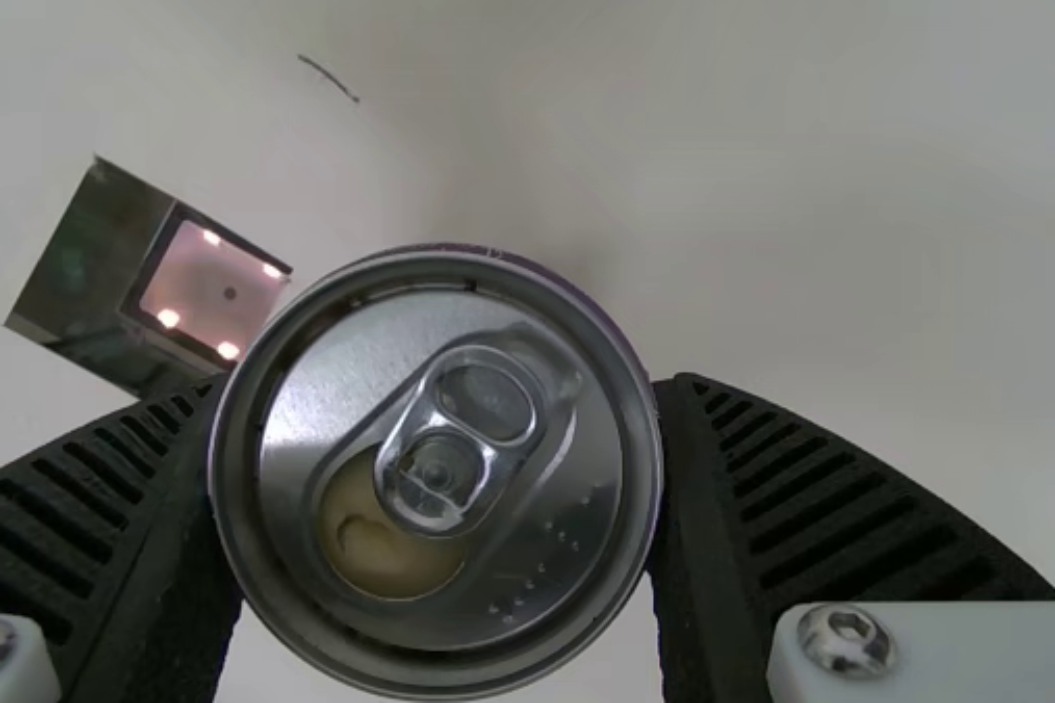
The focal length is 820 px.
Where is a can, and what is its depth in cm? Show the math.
Position in the image: (435, 475)
Endpoints: (209, 473), (662, 473)
Span in the image = 662 - 209 = 453 px
Actual span ~ 5.2 cm
Depth = focal length * actual span / span in the image = 820 * 5.2 / 453 = 9.4 cm
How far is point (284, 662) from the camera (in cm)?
26.0
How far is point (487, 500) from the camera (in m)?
0.094
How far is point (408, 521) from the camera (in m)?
0.094
